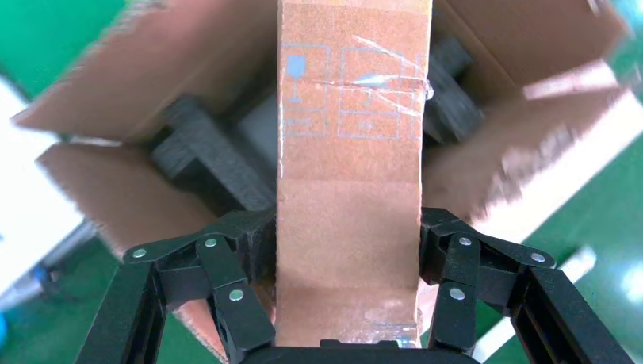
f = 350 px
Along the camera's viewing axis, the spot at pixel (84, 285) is 0.46 metres out.
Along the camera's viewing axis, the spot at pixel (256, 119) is 0.44 metres out.
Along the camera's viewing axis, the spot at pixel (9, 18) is 0.42 metres out.
